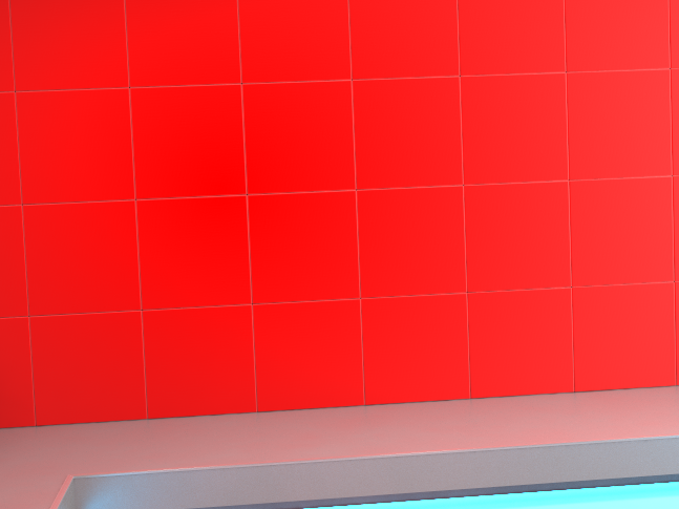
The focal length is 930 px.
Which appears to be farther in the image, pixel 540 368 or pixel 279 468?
pixel 540 368

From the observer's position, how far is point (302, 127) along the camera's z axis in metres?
4.21

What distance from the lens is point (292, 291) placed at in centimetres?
425

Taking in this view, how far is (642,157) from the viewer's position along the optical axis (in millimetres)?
4420

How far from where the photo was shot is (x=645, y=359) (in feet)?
14.7

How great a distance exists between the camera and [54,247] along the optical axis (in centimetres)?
411

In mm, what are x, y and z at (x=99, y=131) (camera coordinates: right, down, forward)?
(-1071, -547, 4097)

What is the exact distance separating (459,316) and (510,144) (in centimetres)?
83

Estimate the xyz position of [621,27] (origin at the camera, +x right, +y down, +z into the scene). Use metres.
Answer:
(1.31, -1.05, 4.36)

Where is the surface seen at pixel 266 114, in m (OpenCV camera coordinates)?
(-0.33, -0.63, 4.18)

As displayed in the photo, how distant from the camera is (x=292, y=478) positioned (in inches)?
138

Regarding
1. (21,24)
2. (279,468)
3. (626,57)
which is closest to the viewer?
(279,468)

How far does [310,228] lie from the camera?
13.9ft

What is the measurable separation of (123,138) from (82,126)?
0.19m

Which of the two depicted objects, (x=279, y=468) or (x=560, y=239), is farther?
(x=560, y=239)

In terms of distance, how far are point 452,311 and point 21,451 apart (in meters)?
1.99

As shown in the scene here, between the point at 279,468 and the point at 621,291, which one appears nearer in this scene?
the point at 279,468

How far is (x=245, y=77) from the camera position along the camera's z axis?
416 centimetres

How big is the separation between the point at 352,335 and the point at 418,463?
889 millimetres

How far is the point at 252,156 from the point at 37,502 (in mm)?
1780

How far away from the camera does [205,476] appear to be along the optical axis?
3459 millimetres

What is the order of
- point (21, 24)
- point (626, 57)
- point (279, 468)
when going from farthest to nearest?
point (626, 57)
point (21, 24)
point (279, 468)

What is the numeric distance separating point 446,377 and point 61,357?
1768mm
